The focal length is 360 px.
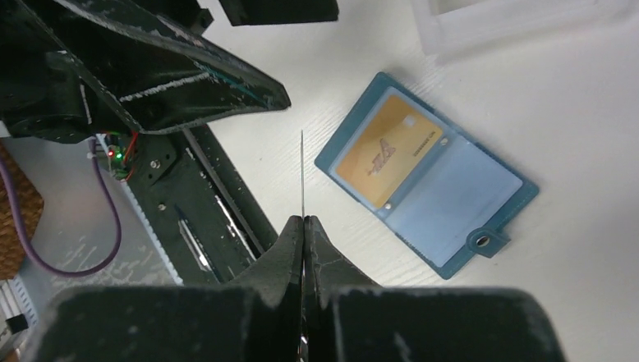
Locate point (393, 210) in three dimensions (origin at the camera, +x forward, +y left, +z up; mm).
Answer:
(314, -64, -26)

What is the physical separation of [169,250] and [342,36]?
0.326 meters

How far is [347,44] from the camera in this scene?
12.82 inches

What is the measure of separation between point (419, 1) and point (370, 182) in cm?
14.7

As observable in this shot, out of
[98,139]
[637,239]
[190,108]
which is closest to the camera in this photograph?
[190,108]

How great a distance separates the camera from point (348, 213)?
0.340 m

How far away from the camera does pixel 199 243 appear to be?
1.378 feet

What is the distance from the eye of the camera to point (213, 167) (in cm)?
40.8

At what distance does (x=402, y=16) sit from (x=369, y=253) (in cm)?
21.1

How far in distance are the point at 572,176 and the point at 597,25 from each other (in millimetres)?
106

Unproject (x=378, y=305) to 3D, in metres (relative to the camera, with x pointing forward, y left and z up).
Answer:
(0.033, -0.005, -0.012)

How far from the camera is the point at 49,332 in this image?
3.1 cm

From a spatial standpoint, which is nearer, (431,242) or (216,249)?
(431,242)

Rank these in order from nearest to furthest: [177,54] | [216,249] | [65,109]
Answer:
[177,54], [65,109], [216,249]

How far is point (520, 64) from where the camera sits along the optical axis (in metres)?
0.272

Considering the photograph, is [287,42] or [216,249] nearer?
[287,42]

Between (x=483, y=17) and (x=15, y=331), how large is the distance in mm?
846

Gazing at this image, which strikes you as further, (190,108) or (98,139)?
(98,139)

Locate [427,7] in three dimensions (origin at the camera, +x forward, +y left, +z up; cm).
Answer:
(24.3, -7.3, 11.8)

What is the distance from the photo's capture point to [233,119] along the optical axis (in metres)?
0.387

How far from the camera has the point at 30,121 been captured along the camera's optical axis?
30.2 centimetres

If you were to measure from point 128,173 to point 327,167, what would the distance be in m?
0.283

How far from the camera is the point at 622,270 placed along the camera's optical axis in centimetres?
25.8
